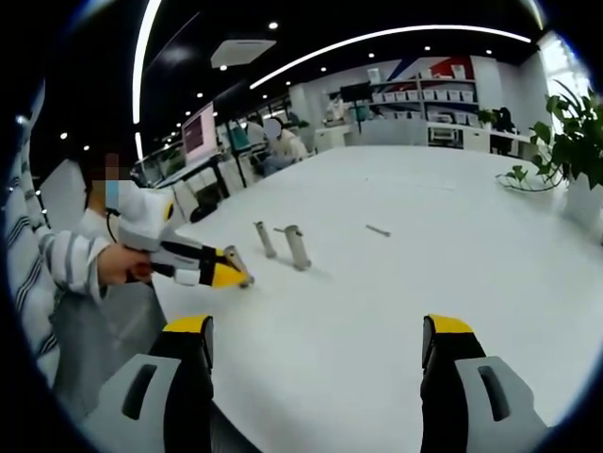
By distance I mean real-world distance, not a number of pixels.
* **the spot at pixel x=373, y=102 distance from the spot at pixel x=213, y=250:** 5637 mm
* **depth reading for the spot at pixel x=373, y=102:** 4361 mm
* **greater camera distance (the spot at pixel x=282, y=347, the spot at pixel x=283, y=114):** The spot at pixel x=283, y=114
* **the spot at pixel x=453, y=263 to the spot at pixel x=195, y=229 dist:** 627 mm
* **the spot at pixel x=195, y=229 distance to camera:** 531 mm
